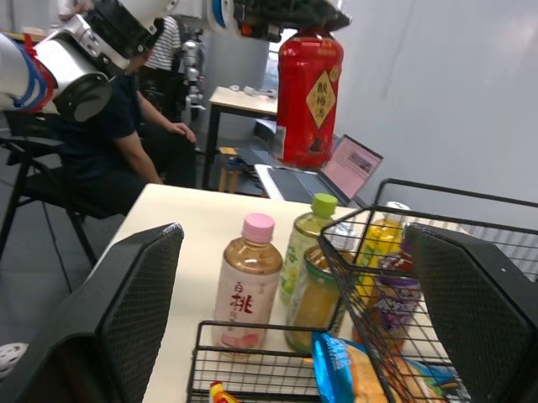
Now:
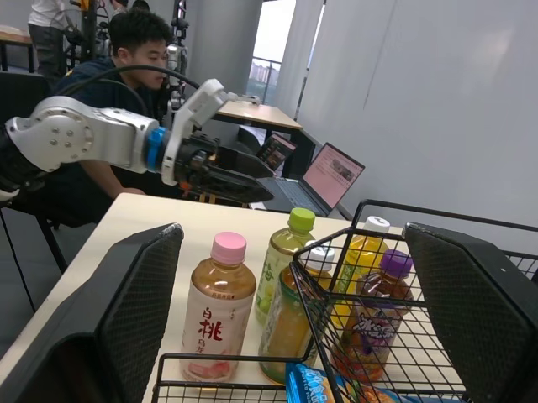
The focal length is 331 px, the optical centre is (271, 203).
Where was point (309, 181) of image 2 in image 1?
[328, 174]
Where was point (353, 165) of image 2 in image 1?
[372, 157]
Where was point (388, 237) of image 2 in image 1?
[409, 214]
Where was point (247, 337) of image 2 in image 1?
[273, 314]
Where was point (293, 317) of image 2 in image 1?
[318, 294]
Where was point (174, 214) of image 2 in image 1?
[198, 204]
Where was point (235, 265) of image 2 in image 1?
[264, 244]
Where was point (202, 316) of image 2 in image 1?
[233, 290]
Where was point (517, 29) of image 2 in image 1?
out of view
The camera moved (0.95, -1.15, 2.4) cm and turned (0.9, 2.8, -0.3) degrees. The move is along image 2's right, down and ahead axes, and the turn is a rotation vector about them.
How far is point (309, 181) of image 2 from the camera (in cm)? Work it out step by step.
In image 1: (328, 174)
Lens distortion: small
With the camera's turn undone = (328, 174) rotated by (-0.9, -2.8, 0.3) degrees = (312, 180)
Disparity in x = 312 - 309 = 3 px, too small to triangulate
Estimated depth ≈ 133.2 cm
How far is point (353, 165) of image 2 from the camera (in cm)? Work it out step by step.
In image 1: (372, 157)
Lens distortion: small
With the camera's turn undone = (372, 157) rotated by (-0.9, -2.8, 0.3) degrees = (355, 163)
Disparity in x = 355 - 353 = 2 px, too small to triangulate
Estimated depth ≈ 114.0 cm
